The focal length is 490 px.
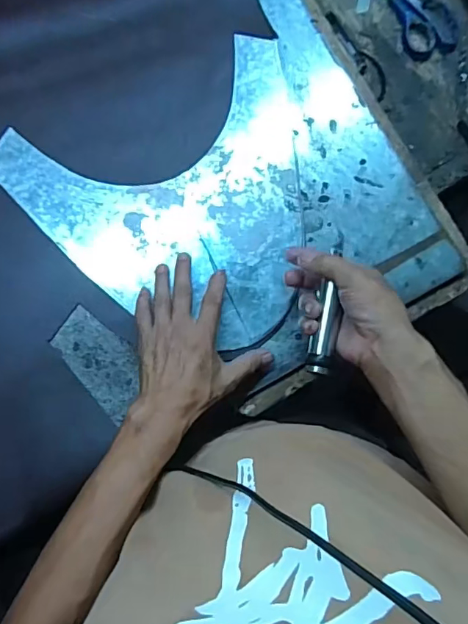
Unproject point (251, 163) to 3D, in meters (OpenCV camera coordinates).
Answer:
(0.017, -0.161, 0.562)

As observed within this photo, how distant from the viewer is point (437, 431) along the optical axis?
40.8cm

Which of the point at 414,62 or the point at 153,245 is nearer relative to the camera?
the point at 153,245

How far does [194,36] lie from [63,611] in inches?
23.17

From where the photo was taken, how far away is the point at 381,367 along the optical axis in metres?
0.432

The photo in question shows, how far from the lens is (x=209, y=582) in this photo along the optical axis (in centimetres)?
28.8

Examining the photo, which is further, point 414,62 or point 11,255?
point 414,62

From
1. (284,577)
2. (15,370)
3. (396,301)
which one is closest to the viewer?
(284,577)

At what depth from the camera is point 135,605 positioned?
280 millimetres

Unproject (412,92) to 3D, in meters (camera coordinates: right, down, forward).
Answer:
(0.213, -0.260, 0.633)

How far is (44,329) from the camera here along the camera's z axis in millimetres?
507

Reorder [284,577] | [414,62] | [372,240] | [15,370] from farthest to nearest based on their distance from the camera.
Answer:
[414,62] → [372,240] → [15,370] → [284,577]

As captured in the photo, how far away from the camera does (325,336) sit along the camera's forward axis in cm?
47.0

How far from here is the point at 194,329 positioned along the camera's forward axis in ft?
1.551

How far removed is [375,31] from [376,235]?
266 mm

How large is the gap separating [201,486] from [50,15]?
0.518 m

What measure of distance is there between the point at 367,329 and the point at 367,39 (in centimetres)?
40.0

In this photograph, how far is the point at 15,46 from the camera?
54.0cm

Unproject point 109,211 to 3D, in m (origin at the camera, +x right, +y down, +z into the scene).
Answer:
(-0.136, -0.105, 0.532)

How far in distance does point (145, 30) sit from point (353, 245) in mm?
333

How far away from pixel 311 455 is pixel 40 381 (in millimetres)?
286

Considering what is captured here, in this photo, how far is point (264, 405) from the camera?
0.527 meters

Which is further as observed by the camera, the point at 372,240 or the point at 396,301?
the point at 372,240
